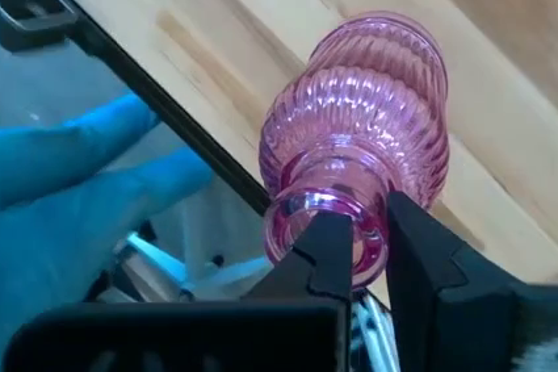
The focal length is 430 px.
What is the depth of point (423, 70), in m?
0.141
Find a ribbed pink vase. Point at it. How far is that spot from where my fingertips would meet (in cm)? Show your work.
Where the fingertips would meet: at (365, 213), depth: about 10.9 cm
Ribbed pink vase: at (352, 133), depth: about 11.5 cm
Forward = object depth - fingertip depth = 11.5 - 10.9 = 0.6 cm
Right of the fingertips: about -0.3 cm
Down from the fingertips: about -2.0 cm
Distance = sqrt(forward^2 + right^2 + down^2) = sqrt(0.6^2 + (-0.3)^2 + (-2.0)^2) = 2.1 cm
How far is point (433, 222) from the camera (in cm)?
8.7
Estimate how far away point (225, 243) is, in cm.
152.7
